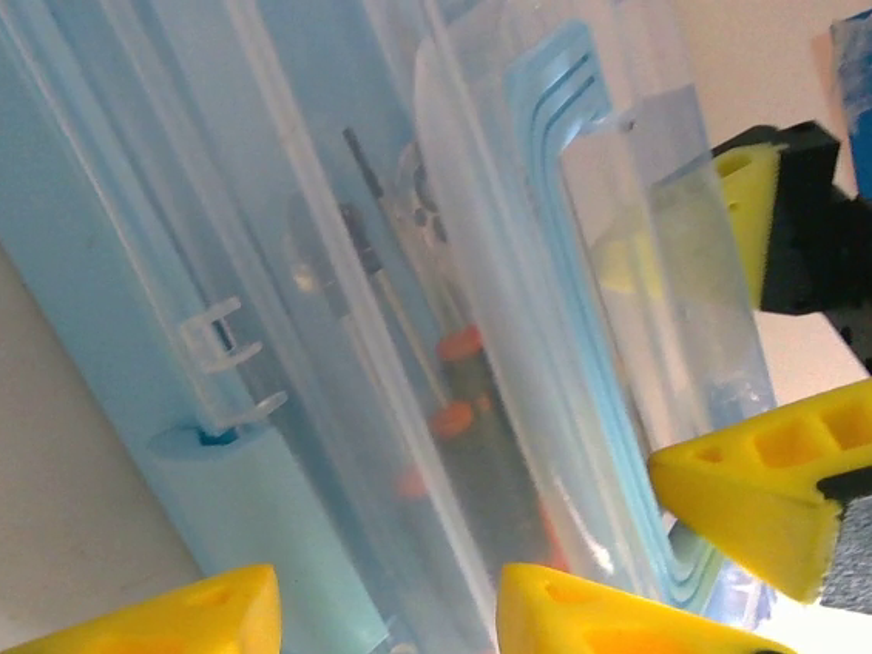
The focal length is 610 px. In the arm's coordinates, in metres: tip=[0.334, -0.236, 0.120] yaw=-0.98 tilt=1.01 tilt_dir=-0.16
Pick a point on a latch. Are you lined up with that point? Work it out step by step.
Latch: pixel (215, 330)
Going straight down, the gripper lands at: (110, 560)
Offset right in the picture ~ -0.017 m (as if seen from straight overhead; perspective puts the point's pixel right of the landing spot)
Offset up in the picture ~ 0.044 m
Picture right, in the arm's axes = (cos(yaw), sin(yaw)) = (cos(-0.98), sin(-0.98)) = (0.557, -0.830)
Picture up, in the arm's axes = (-sin(yaw), cos(yaw)) = (0.830, 0.557)
Move = offset right * picture right + offset up * picture up = -0.017 * (0.557, -0.830) + 0.044 * (0.830, 0.557) = (0.027, 0.039) m
New position = tip + move = (0.334, -0.236) + (0.027, 0.039) = (0.361, -0.197) m
Length of the move = sqrt(0.027**2 + 0.039**2) = 0.047 m
Lined up (within 0.02 m)? 0.047 >= 0.02, so no
